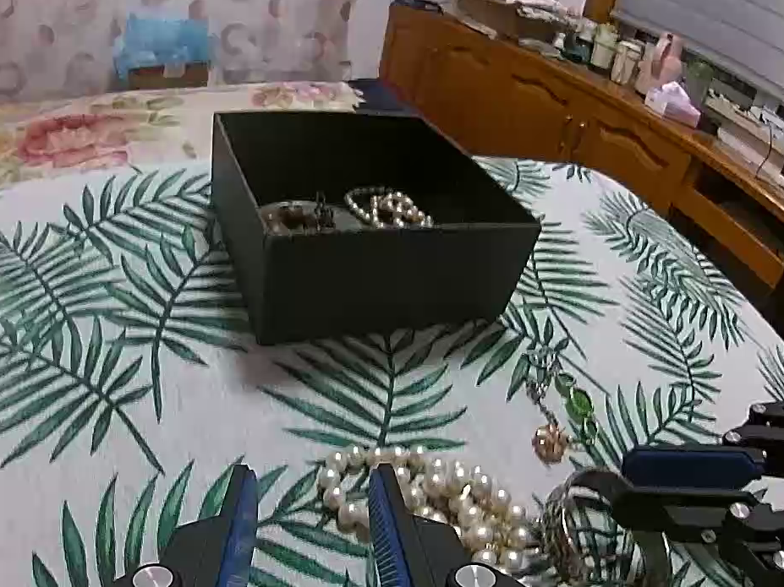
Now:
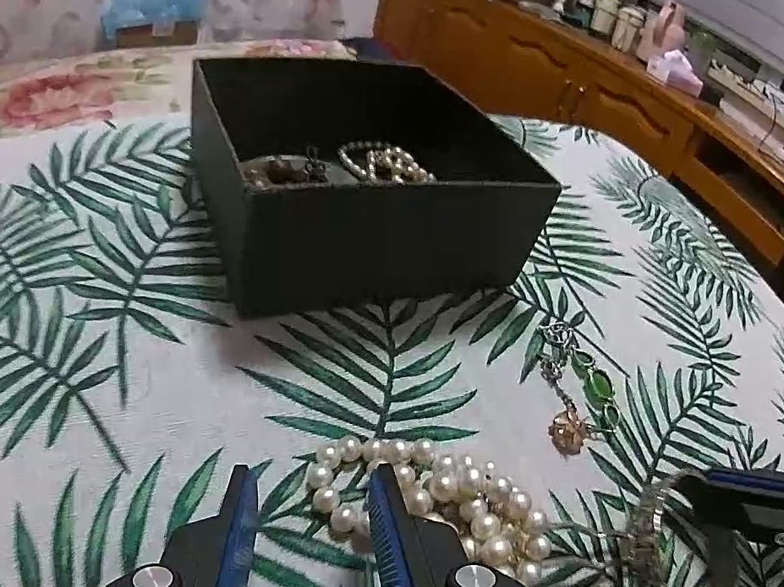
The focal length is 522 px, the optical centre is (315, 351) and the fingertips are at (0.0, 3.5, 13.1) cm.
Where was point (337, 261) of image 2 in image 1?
[343, 296]
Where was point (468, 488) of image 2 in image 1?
[455, 485]
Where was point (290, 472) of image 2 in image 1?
[303, 475]
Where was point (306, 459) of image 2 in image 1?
[316, 464]
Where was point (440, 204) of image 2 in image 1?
[435, 245]
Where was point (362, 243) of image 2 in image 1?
[365, 280]
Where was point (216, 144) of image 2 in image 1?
[236, 191]
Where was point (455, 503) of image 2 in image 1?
[445, 498]
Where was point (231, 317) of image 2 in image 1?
[251, 344]
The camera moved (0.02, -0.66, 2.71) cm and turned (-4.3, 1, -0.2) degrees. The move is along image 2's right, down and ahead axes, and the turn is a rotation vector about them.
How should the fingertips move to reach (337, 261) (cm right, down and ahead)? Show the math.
Same point in image 1: (343, 296)
Lens distortion: small
Without the rotation = (343, 296) rotated by (4.3, -1, 0.2) degrees = (334, 256)
Parallax in y = 256 - 261 = -5 px, too small to triangulate
Estimated depth: about 17.9 cm
Right of the camera = (x - centre x) * depth / focal length = (337 - 315) * 17.9 / 522 = 0.8 cm
Down from the camera = (y - centre y) * depth / focal length = (261 - 351) * 17.9 / 522 = -3.1 cm
From the fingertips = (right, down, depth) - fingertips = (0.8, -3.1, 17.9) - (0.0, 3.5, 13.1) = (0.8, -6.6, 4.8) cm
Is that point where the fingertips would close? no
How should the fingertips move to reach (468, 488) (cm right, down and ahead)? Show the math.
Same point in image 1: (455, 485)
Lens distortion: small
Without the rotation = (455, 485) rotated by (4.3, -1, 0.2) degrees = (443, 444)
Parallax in y = 444 - 488 = -44 px
Pixels from centre = 444 - 351 = 93 px
Depth = (focal length * move down - pixels from centre * move ahead) / parallax = (522 * (-0.66) - 93 * 2.71) / (-44) = (-344.52 - 252.03) / (-44) = -596.55 / (-44) = 13.6 cm
Right of the camera: about 4.2 cm
Down from the camera: about 3.8 cm
From the fingertips = (right, down, depth) - fingertips = (4.2, 3.8, 13.6) - (0.0, 3.5, 13.1) = (4.2, 0.3, 0.5) cm
Is that point where the fingertips would close? maybe
